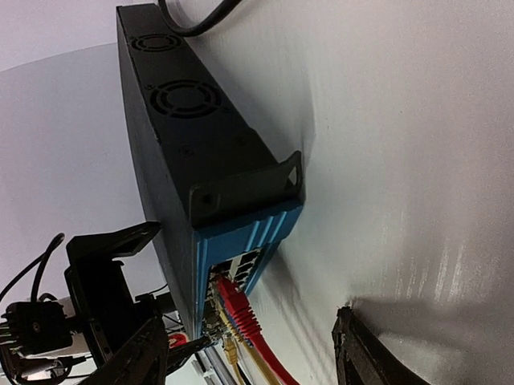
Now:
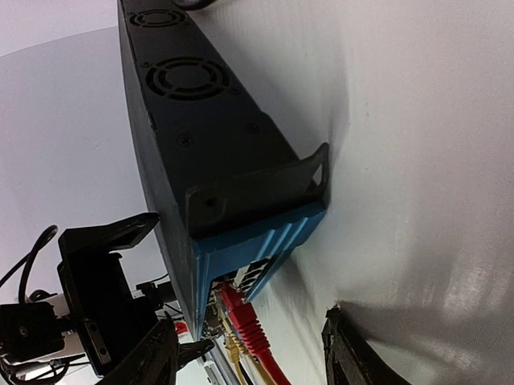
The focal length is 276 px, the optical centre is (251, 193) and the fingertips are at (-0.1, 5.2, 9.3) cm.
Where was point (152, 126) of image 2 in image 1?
[158, 140]
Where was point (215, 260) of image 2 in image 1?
[212, 247]
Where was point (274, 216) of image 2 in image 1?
[259, 210]
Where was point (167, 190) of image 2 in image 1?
[171, 193]
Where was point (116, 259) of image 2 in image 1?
[118, 266]
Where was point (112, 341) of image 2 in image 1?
[114, 341]
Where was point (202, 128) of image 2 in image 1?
[199, 142]
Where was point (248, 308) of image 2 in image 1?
[242, 296]
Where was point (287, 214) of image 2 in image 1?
[269, 209]
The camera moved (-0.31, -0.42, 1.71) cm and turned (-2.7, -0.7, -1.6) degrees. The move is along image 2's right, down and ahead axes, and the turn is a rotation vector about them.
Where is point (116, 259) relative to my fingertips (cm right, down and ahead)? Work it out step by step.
In image 1: (118, 266)
Lens distortion: too large to triangulate
Depth ≈ 22.2 cm
Right of the camera ≈ -12.1 cm
Down from the camera ≈ 5.9 cm
Offset = (right, down, depth) - fingertips = (-12.1, 5.9, 22.2) - (-0.1, 5.2, 9.3) = (-12.0, 0.7, 12.9) cm
Would closing now pinch that exact spot? no
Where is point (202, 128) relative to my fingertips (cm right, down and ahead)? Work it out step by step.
In image 1: (199, 142)
Lens distortion: small
Corrected for the turn = (199, 142) rotated by (2.7, 0.7, 1.6) degrees = (204, 127)
Disparity in x = 204 - 202 = 2 px, too small to triangulate
Depth ≈ 9.4 cm
Right of the camera = (x - centre x) · depth / focal length = (202 - 251) · 9.4 / 276 = -1.7 cm
Down from the camera = (y - centre y) · depth / focal length = (128 - 193) · 9.4 / 276 = -2.2 cm
Offset = (right, down, depth) - fingertips = (-1.7, -2.2, 9.4) - (-0.1, 5.2, 9.3) = (-1.6, -7.4, 0.1) cm
Would closing now pinch that exact spot? no
